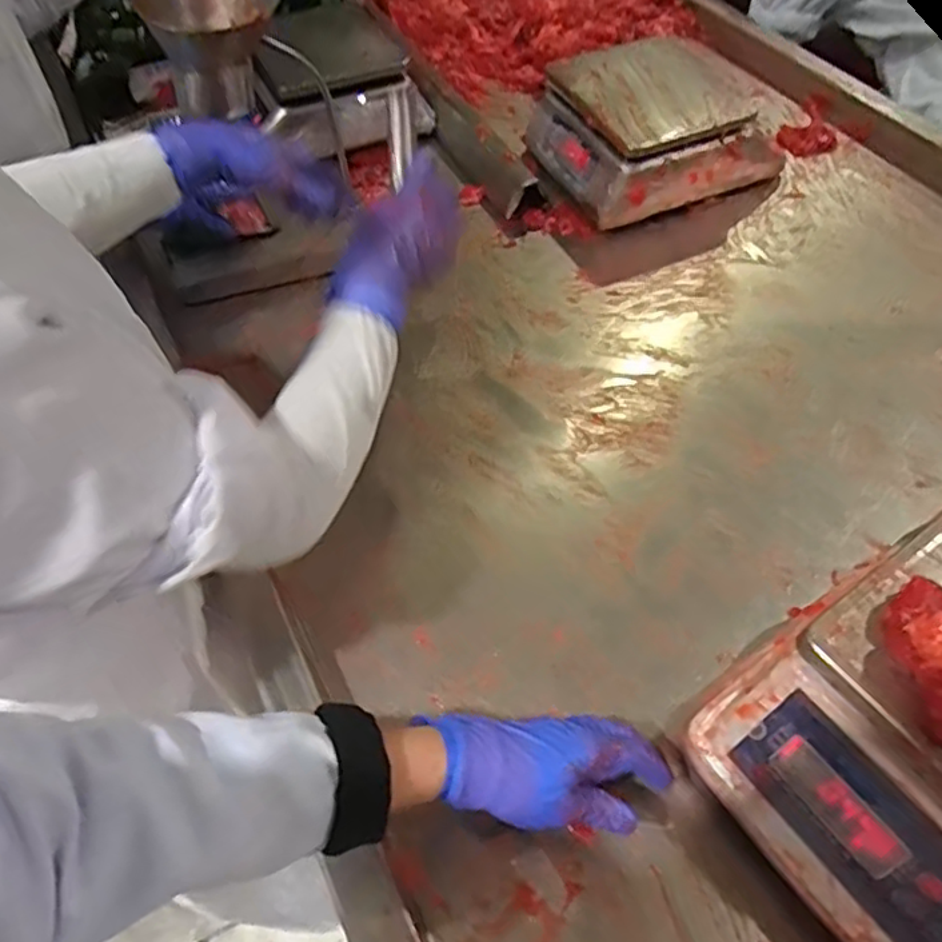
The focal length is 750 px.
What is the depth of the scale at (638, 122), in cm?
98.6
